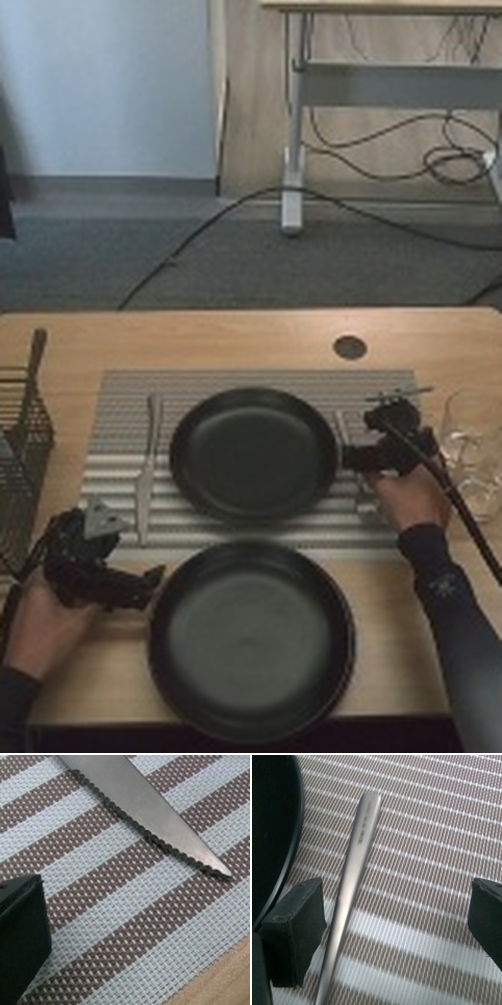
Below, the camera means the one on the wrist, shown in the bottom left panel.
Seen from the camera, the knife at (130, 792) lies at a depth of 4.7 inches.
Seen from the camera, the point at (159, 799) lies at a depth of 4.5 inches.
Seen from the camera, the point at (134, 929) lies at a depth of 3.9 inches.
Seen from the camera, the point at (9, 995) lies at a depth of 2.9 inches.
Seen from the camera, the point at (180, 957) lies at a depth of 3.6 inches.
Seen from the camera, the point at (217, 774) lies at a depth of 4.7 inches.
